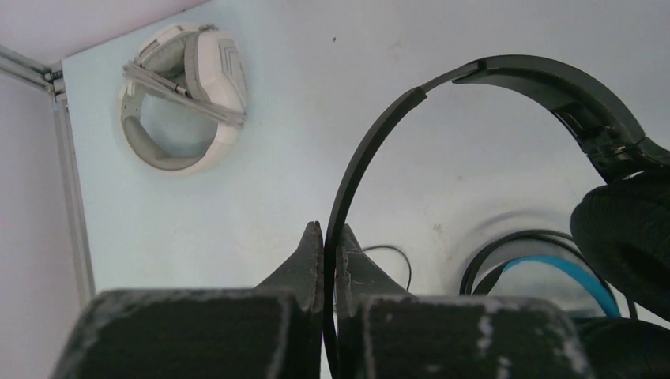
> What distance separates the spot at (470, 254) from the camera? Answer in a sentence.
From the look of it, the spot at (470, 254) is 42.3cm from the camera.
> Please tell me the depth of the spot at (392, 224) as seen from the camera. Answer in a sentence.
Looking through the camera, the spot at (392, 224) is about 44.2cm away.
> Depth estimate for the spot at (382, 249), please. Answer in a sentence.
The range from the camera to the spot at (382, 249) is 44.0cm.
> As seen in the photo, which lies farther from the camera: the spot at (530, 104) or the spot at (391, 332)? Answer in a sentence.
Of the spot at (530, 104) and the spot at (391, 332), the camera is farther from the spot at (530, 104).
